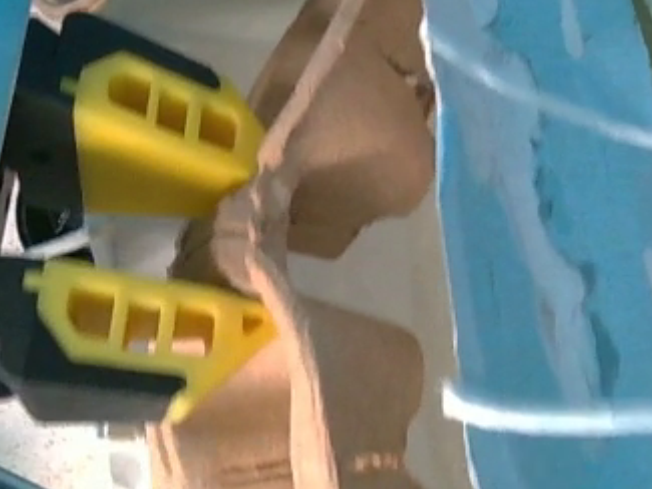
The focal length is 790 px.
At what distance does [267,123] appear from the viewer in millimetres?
217

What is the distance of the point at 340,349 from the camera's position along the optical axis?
0.507ft

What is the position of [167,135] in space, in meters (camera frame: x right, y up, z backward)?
(-0.037, 0.025, -0.181)

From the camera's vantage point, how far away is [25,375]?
14.7 cm

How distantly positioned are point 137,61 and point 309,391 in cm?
9.0

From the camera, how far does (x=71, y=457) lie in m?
0.581

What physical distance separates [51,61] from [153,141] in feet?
0.091

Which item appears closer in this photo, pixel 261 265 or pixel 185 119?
pixel 261 265

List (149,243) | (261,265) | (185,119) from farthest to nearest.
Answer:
(149,243)
(185,119)
(261,265)

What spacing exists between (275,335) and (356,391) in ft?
0.108

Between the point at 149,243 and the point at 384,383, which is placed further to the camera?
the point at 149,243

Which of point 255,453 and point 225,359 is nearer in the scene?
point 225,359

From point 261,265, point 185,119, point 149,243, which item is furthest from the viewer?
point 149,243

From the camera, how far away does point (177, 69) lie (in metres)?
0.187

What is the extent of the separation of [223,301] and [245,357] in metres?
0.014

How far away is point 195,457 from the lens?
0.194 metres

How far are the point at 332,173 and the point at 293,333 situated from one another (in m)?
0.048

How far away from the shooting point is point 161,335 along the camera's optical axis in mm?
165

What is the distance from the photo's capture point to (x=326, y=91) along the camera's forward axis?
170mm

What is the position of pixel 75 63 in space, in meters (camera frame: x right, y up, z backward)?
(-0.055, 0.040, -0.171)

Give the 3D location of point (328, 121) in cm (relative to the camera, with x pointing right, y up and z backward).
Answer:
(0.0, 2.7, -17.1)

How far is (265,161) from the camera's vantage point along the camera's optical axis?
0.168 metres

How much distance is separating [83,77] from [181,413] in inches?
3.01
